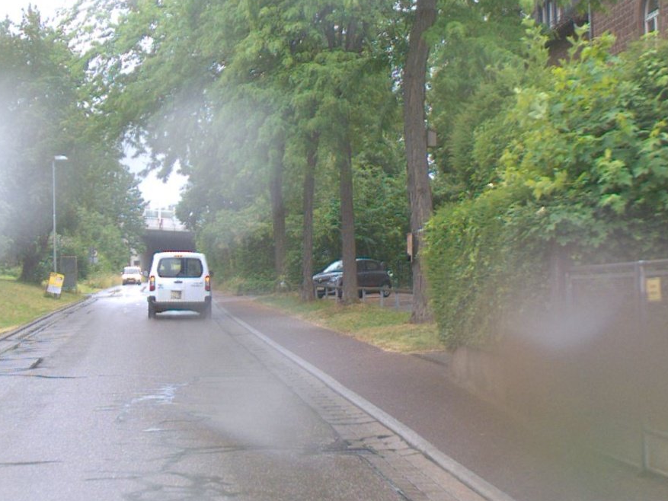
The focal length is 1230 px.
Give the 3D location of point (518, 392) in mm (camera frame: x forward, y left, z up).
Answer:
(11981, -1783, -1314)

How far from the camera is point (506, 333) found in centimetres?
1188

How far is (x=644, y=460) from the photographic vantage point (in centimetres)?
872

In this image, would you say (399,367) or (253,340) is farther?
(253,340)

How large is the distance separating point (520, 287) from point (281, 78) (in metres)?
18.3

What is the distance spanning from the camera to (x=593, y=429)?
9876 mm

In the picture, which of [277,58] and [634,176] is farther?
[277,58]

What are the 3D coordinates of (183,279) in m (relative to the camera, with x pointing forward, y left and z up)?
(33.67, 4.15, -0.77)

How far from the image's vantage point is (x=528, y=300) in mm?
10924

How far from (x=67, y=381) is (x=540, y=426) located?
24.2 ft

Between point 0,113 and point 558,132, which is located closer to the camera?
point 558,132

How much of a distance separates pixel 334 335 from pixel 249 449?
1407 centimetres

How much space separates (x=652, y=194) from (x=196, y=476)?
4.46 metres

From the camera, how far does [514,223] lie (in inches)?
428

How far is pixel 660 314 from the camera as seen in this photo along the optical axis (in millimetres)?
10530

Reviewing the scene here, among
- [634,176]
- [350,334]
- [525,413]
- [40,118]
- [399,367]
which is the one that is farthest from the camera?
[40,118]

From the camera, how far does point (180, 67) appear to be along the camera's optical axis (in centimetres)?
3861

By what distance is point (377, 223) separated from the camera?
60.1 m

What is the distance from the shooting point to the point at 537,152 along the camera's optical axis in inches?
447

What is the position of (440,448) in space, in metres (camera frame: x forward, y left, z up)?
(10.20, -0.88, -1.56)

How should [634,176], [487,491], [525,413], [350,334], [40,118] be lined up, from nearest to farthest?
[487,491], [634,176], [525,413], [350,334], [40,118]

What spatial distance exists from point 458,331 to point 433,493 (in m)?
6.13

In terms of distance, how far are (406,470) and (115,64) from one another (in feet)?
130
